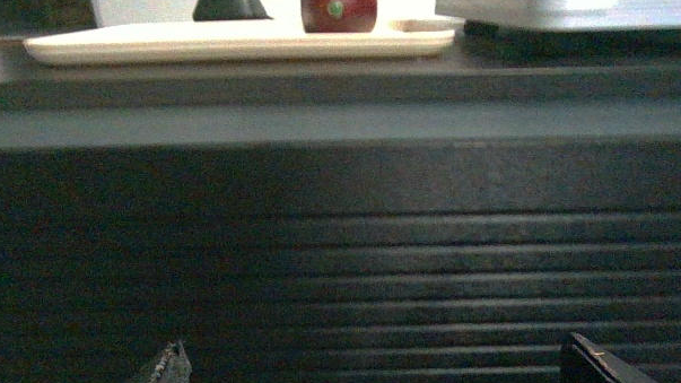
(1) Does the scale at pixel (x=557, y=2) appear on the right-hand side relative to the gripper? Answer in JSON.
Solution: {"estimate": true}
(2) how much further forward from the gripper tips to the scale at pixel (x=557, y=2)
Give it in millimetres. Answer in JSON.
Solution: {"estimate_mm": 224}
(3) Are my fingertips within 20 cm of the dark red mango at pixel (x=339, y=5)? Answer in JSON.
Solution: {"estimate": false}
